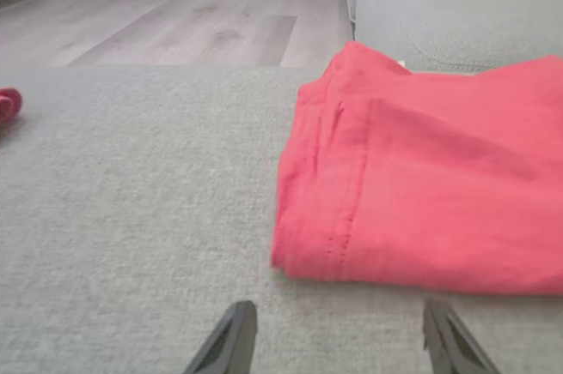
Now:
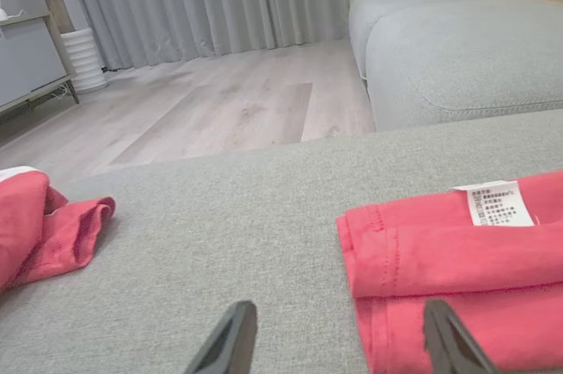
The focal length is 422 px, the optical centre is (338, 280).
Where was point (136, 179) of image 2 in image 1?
[61, 77]
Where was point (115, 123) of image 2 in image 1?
[72, 26]
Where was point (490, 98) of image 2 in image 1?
[484, 55]
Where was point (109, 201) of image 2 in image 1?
[13, 93]
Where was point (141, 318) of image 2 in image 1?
[19, 244]
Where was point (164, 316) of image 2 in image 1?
[50, 245]
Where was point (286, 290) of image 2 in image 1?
[213, 232]
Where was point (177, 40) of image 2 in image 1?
out of view
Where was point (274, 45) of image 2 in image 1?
out of view
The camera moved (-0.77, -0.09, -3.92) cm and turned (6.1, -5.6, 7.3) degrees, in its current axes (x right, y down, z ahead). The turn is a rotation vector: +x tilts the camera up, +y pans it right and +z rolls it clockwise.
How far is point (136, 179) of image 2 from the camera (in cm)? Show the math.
Match in image 1: (61, 77)
Lens distortion: too large to triangulate
Depth ≈ 37.7 cm
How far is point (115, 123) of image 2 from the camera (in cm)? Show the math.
Match in image 1: (72, 26)
Lens distortion: too large to triangulate
Depth ≈ 199.5 cm
